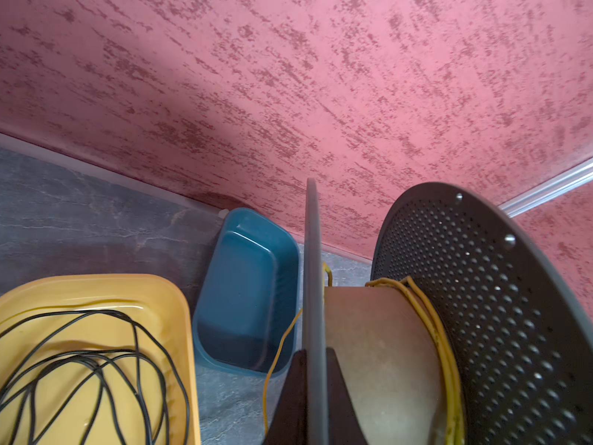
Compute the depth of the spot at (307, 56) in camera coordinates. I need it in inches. 11.8
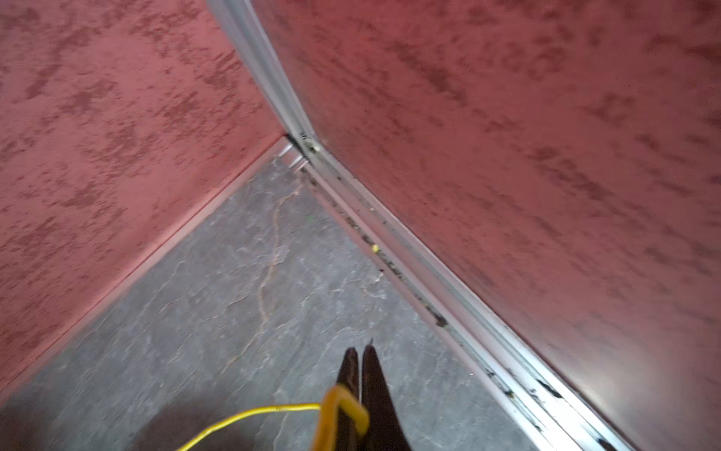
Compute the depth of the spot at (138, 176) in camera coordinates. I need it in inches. 12.4
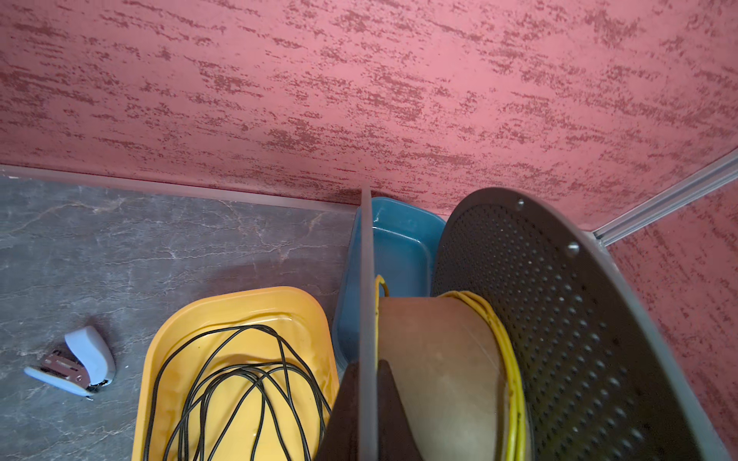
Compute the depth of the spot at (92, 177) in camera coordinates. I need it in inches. 14.4
